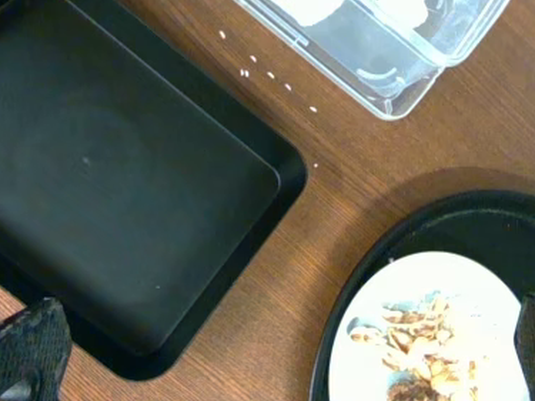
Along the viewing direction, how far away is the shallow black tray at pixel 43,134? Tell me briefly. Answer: Depth: 32.9 cm.
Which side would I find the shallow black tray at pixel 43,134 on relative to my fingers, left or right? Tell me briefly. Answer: For the shallow black tray at pixel 43,134, it's left.
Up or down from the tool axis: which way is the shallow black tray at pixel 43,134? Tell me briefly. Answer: Move down.
